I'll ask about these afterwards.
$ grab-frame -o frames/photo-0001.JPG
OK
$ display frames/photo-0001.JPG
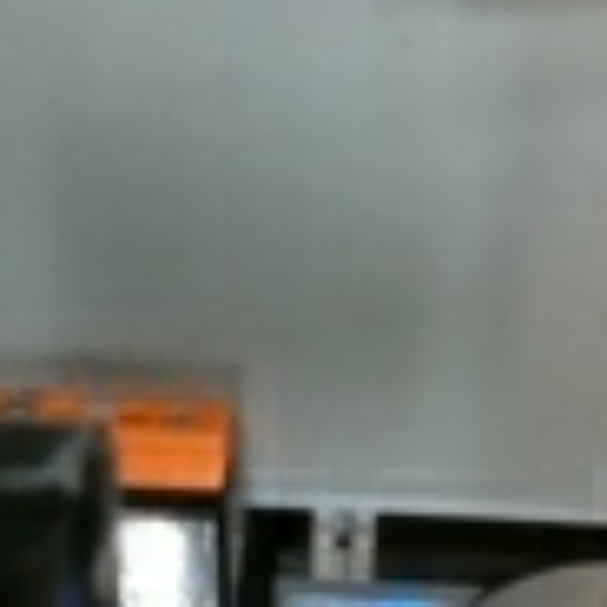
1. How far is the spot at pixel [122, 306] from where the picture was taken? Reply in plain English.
Roughly 0.22 meters.
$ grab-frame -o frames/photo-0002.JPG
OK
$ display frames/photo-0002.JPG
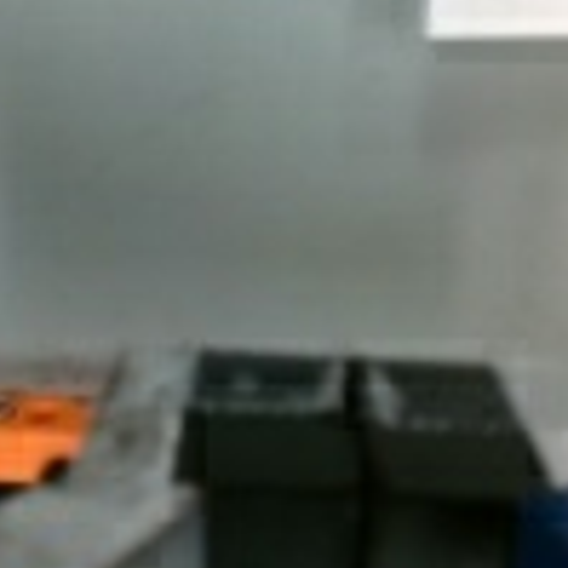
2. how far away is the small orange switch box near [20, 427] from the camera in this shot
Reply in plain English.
0.20 meters.
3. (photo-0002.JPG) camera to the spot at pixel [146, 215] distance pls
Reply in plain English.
Depth: 0.19 meters.
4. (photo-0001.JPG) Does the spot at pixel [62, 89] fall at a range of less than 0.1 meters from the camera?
No
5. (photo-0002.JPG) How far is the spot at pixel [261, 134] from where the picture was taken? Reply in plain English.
Maybe 0.18 meters.
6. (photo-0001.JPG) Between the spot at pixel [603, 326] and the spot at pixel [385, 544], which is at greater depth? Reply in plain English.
The spot at pixel [385, 544] is deeper.
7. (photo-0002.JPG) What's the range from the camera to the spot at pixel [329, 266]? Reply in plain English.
Somewhere near 0.19 meters.
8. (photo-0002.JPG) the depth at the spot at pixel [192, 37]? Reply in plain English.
0.17 meters from the camera.
